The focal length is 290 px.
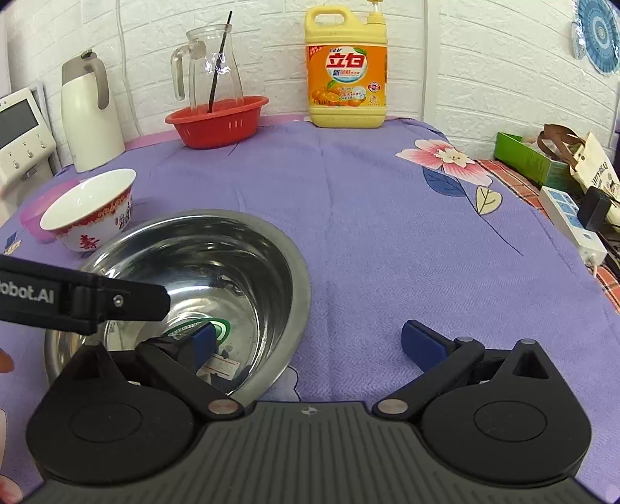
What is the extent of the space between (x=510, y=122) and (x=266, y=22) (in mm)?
638

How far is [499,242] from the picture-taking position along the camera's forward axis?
20.9 cm

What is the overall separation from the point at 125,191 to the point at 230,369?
0.600 ft

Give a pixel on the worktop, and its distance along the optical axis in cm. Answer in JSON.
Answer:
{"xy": [388, 217], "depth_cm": 24.3}

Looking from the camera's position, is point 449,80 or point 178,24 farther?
point 449,80

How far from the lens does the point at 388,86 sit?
1.763ft

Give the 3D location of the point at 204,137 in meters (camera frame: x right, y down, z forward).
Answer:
(-0.171, -0.185, 0.417)

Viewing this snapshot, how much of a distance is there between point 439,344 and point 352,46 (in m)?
0.483

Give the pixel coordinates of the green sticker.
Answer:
[217,328]

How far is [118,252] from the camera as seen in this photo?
137 millimetres

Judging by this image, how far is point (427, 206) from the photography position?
0.255 m

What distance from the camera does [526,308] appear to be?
0.504ft

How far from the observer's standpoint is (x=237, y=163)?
367 mm

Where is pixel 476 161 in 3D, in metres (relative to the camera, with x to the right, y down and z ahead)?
(0.392, -0.214, 0.582)

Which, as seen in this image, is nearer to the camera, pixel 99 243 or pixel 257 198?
pixel 99 243

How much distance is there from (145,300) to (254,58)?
57.3 centimetres

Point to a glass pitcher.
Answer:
(209, 70)

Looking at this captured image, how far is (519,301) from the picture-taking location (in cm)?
15.9

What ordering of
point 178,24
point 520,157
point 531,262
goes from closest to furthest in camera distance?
point 531,262 < point 178,24 < point 520,157

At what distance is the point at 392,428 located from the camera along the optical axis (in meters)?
0.050
